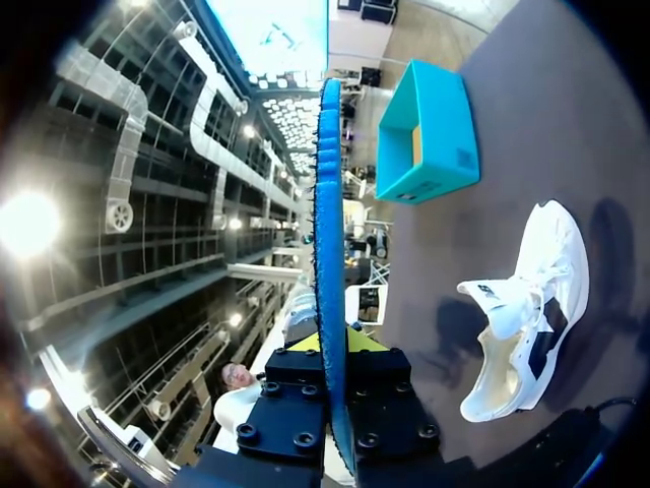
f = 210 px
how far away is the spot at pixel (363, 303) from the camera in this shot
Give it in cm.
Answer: From where the picture was taken, the spot at pixel (363, 303) is about 269.6 cm away.
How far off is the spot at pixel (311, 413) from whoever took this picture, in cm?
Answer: The spot at pixel (311, 413) appears at a camera distance of 5.2 cm.
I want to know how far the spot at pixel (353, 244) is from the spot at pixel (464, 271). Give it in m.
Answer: Measured in 3D, the distance from the spot at pixel (353, 244) to the spot at pixel (464, 271) is 3.164 m.
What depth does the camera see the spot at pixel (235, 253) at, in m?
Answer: In this image, the depth of the spot at pixel (235, 253) is roughly 6.259 m.
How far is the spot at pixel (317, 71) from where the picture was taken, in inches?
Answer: Looking through the camera, the spot at pixel (317, 71) is about 182.5 in away.
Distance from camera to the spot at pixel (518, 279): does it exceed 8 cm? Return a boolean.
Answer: True
